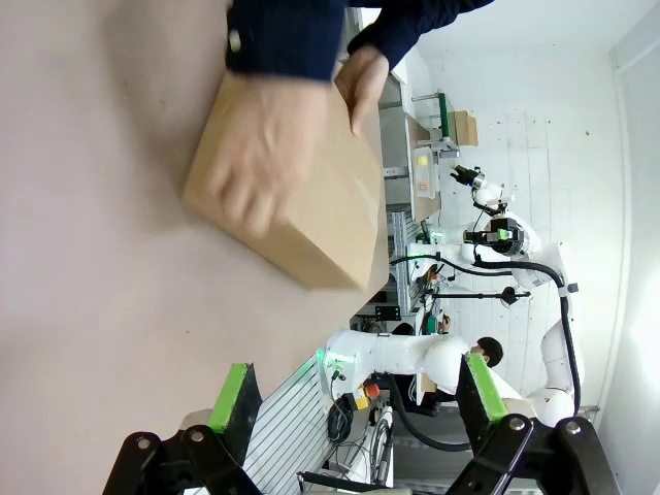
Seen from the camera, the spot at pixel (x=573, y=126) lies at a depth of 2.67 m.
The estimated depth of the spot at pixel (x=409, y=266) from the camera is 1.97 m.
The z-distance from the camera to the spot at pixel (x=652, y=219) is 2.24 m.
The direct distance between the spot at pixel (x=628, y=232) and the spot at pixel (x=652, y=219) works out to 0.39 m.
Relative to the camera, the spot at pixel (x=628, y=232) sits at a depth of 2.62 m.
